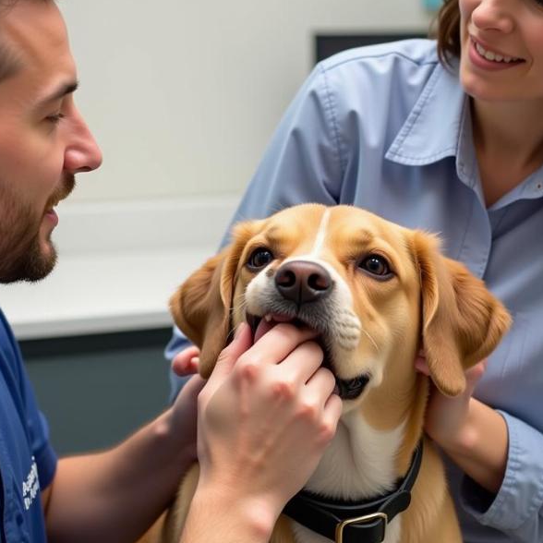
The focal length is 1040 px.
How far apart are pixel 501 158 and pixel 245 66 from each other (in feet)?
4.80

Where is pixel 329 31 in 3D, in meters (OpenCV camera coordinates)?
(0.14, -0.60, 2.66)

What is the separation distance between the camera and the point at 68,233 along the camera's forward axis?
2.46 meters

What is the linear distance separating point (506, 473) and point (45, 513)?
0.55 meters

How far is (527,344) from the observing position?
3.95 ft

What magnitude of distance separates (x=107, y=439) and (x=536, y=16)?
46.3 inches

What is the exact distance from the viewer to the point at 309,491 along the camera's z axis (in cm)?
110

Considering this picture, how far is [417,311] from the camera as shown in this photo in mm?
1119

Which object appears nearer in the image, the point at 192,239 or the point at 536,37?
the point at 536,37

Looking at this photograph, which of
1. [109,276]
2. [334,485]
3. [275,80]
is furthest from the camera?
[275,80]

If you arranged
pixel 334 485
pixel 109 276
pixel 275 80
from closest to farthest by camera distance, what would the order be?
pixel 334 485, pixel 109 276, pixel 275 80

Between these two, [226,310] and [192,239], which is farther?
[192,239]

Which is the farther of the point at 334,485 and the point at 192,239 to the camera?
the point at 192,239

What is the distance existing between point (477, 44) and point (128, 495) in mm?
658

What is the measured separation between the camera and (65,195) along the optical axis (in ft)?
3.40

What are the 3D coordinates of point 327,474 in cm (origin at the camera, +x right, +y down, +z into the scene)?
(6, 22, 111)

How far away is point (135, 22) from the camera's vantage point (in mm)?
2491

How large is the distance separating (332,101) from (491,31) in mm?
206

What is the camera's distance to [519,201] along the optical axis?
4.09ft

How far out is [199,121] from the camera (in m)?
2.62

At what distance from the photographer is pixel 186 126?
261 centimetres

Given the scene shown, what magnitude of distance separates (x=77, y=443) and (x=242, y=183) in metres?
0.99

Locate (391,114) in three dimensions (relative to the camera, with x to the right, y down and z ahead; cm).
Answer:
(15, -19, 129)
